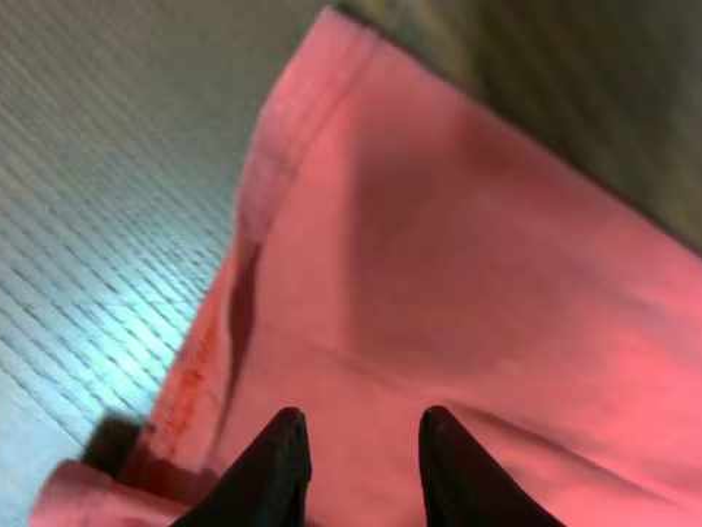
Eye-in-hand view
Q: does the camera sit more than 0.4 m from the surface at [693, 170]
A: No.
